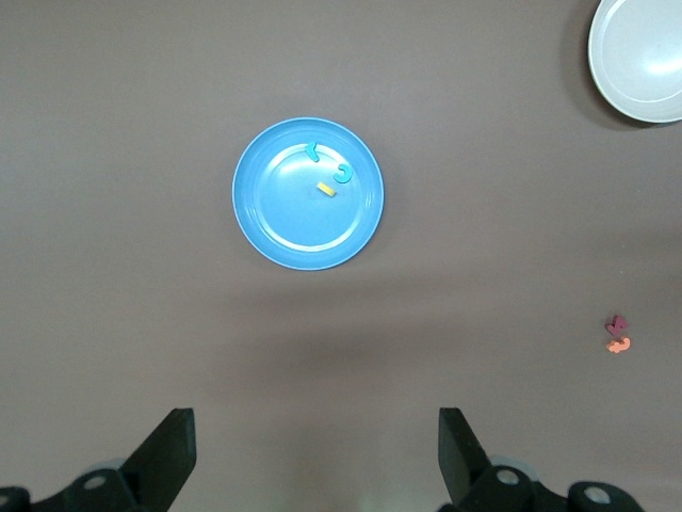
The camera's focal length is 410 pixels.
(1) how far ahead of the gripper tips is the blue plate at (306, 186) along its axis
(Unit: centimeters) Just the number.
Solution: 40.2
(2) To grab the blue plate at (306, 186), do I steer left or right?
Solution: left
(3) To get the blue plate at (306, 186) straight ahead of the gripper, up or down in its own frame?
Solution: up
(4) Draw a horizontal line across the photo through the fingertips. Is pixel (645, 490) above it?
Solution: no
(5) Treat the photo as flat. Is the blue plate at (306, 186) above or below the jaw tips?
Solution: above
